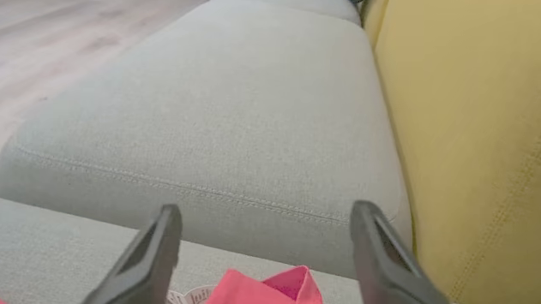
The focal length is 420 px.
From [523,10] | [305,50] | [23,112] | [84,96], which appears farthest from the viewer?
[23,112]

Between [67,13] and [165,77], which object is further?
[67,13]

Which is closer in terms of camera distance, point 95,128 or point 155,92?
point 95,128

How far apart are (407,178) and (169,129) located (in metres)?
0.36

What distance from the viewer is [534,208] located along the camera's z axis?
1.321ft

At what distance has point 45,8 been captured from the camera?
231.7 centimetres

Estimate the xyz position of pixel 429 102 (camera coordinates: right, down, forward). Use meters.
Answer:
(0.240, -0.074, 0.652)

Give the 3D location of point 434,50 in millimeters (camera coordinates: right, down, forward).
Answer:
(268, -165, 713)

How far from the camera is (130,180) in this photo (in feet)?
1.68

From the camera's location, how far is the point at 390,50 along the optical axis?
1068mm

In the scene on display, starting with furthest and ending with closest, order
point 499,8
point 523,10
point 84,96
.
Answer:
point 84,96 → point 499,8 → point 523,10

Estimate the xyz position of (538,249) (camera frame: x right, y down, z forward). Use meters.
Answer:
(0.264, 0.097, 0.414)

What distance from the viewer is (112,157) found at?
0.53 meters

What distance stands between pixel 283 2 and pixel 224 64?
0.76 metres

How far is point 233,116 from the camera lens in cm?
61.6

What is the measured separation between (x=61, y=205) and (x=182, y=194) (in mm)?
154

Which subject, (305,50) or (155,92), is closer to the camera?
(155,92)

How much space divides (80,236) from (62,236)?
1.4 cm

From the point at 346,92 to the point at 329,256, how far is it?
1.323 ft

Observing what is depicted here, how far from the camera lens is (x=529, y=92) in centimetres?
39.9

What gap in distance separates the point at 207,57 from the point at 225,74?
0.09m

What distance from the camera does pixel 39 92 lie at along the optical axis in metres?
1.41

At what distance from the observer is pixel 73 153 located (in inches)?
20.67
